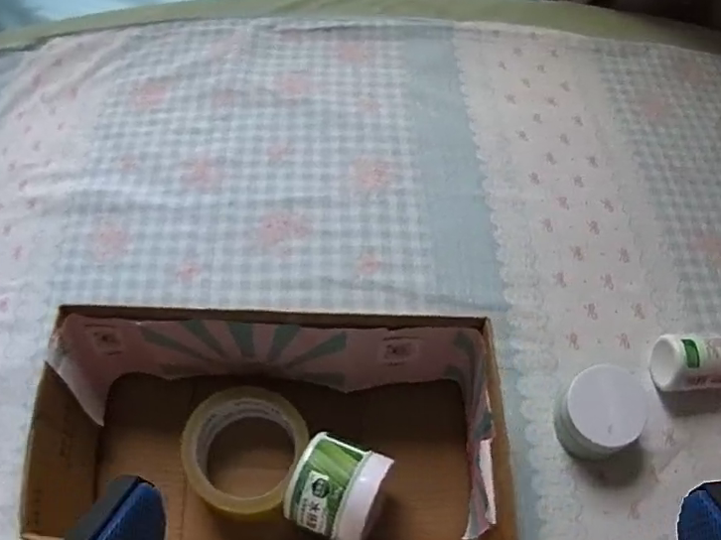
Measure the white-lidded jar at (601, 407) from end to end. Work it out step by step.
Physical size ~ 7.4 cm
Edges: (601, 364), (601, 459)
Size in pixels = 459 - 364 = 95 px
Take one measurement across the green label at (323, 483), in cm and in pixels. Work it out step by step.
Physical size ~ 6.3 cm
Edges: (305, 527), (341, 440)
Size in pixels = sqrt((341 - 305)**2 + (527 - 440)**2) = 94 px
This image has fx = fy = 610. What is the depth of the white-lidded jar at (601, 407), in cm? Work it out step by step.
Distance = focal length * physical size / size in pixels = 610 * 7.4 / 95 = 47.5 cm
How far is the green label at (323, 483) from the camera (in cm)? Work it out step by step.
Distance = focal length * physical size / size in pixels = 610 * 6.3 / 94 = 40.9 cm
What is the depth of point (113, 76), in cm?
64.5
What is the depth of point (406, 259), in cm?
54.7
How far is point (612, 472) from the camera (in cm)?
47.0
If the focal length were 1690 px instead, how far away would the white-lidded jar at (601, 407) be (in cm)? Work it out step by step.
Distance = focal length * physical size / size in pixels = 1690 * 7.4 / 95 = 131.6 cm
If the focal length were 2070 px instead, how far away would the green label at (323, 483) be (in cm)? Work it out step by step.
Distance = focal length * physical size / size in pixels = 2070 * 6.3 / 94 = 138.7 cm
